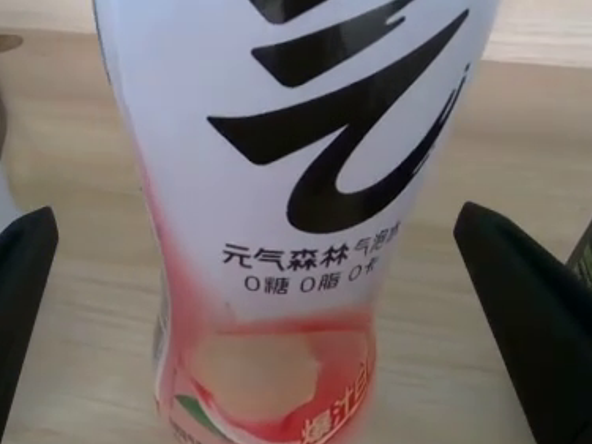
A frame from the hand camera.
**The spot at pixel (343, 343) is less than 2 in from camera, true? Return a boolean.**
False

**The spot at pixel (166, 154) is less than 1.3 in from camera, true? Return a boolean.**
False

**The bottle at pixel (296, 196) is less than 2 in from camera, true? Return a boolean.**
False

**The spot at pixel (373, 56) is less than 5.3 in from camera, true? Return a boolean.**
True

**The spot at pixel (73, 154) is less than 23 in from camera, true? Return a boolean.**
True

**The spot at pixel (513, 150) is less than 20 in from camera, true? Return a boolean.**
True

